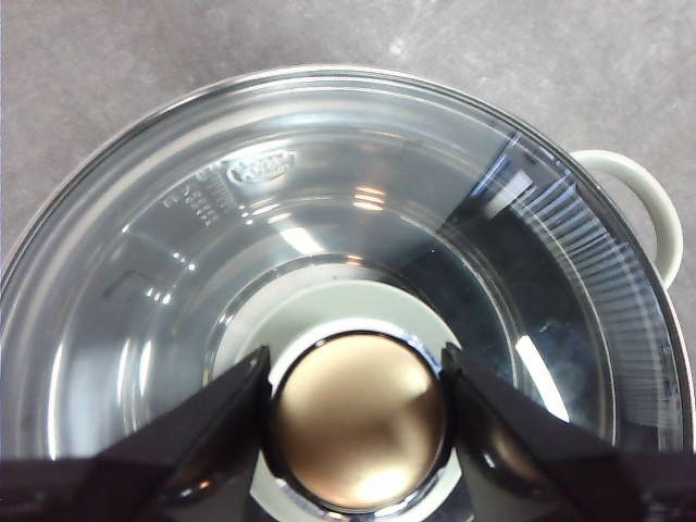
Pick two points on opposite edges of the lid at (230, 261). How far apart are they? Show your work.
True size ~ 22.1 cm
Edges: (8, 265), (643, 256)
Size in pixels = sqrt((643 - 8)**2 + (265 - 256)**2) = 635 px
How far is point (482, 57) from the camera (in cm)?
35.1
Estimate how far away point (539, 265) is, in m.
0.20
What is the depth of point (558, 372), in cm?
19.8
